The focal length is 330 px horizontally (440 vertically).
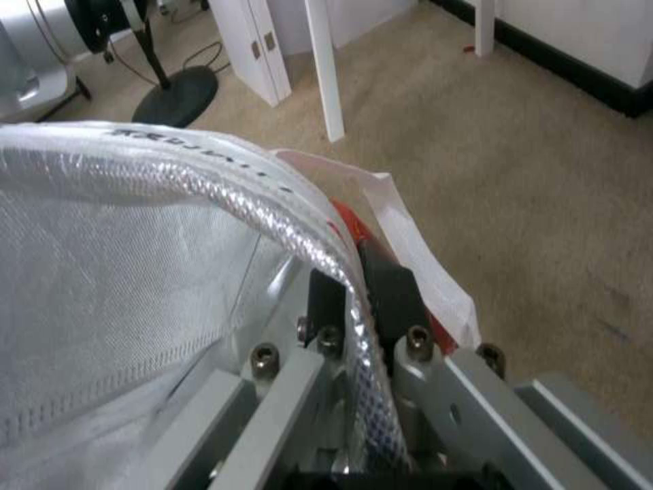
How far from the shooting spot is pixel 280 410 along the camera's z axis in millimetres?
73

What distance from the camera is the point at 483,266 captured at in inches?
25.79

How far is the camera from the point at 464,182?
2.568 ft

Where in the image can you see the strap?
[416,241]

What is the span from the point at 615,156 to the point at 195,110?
52.45 inches

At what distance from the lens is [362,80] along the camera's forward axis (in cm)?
114.5

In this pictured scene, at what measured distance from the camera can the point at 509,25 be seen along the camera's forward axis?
97.6 centimetres

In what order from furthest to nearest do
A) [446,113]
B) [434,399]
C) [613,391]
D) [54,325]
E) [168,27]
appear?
[168,27] → [446,113] → [613,391] → [54,325] → [434,399]

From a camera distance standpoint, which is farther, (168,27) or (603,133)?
(168,27)

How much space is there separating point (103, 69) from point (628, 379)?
8.478 feet

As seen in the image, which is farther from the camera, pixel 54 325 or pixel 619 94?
pixel 619 94

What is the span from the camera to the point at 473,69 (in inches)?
39.45

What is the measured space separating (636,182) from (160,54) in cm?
213.8

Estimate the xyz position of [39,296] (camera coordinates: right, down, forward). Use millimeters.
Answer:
(-132, 17, 152)

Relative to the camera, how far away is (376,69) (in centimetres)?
115.4

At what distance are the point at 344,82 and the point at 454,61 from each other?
367mm

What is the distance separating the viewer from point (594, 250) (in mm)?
613

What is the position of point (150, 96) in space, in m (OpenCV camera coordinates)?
(-0.789, -0.512, 1.477)
